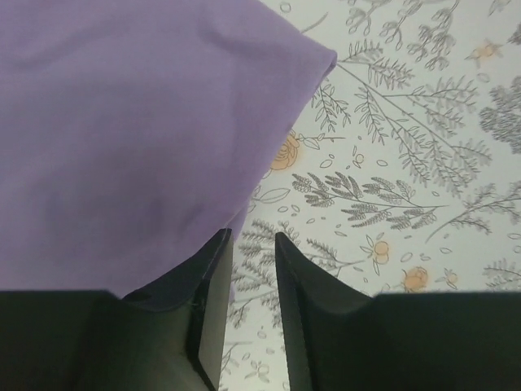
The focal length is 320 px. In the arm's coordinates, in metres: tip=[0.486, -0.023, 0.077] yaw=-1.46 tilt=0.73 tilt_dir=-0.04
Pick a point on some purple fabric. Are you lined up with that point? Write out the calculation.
Purple fabric: at (149, 112)
Going straight down, the gripper lands at: (240, 211)
Offset right in the picture ≈ -0.056 m
Offset up in the picture ≈ 0.063 m
Picture right, in the arm's axes = (cos(yaw), sin(yaw)) = (cos(-1.46), sin(-1.46)) = (0.111, -0.994)
Picture up, in the arm's axes = (-sin(yaw), cos(yaw)) = (0.994, 0.111)
Move = offset right · picture right + offset up · picture up = -0.056 · (0.111, -0.994) + 0.063 · (0.994, 0.111) = (0.056, 0.063) m
Target = tip + move = (0.486, -0.023) + (0.056, 0.063) = (0.542, 0.040) m
Distance to move = √(0.056² + 0.063²) = 0.084 m
Lined up (within 0.02 m)? 0.084 ≥ 0.02, so no
